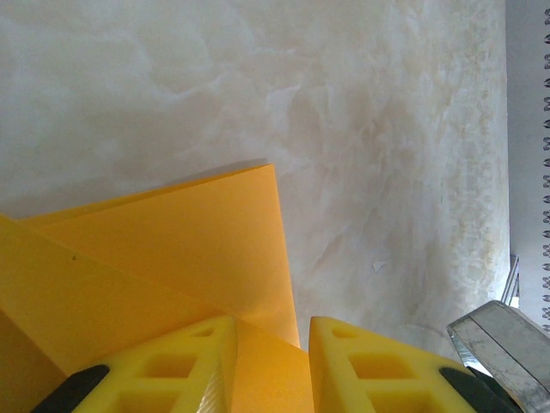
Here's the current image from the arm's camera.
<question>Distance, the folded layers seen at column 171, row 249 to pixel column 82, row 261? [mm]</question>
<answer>21</answer>
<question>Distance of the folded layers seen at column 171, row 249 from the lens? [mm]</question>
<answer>84</answer>
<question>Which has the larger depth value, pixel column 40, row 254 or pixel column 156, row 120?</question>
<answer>pixel column 156, row 120</answer>
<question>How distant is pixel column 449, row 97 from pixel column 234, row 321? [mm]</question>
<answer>261</answer>
